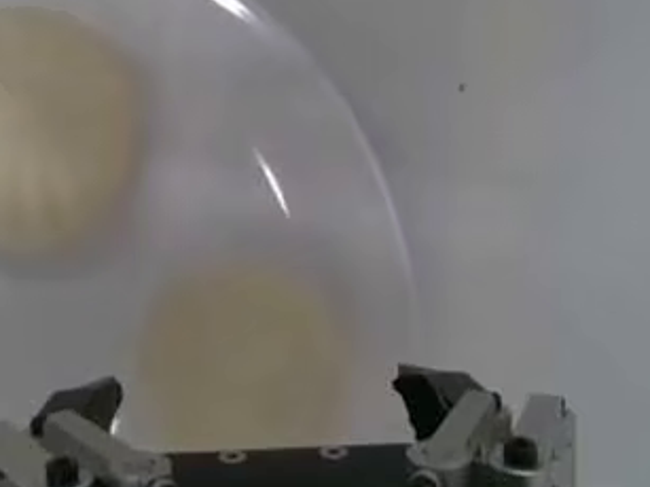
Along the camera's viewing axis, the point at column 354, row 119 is 0.312 m out.
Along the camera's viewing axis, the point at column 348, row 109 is 0.291 m out.
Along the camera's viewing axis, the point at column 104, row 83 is 0.249 m out.
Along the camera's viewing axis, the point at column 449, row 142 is 0.334 m out.
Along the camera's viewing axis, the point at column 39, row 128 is 0.239 m out.
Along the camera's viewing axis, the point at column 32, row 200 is 0.239 m out.
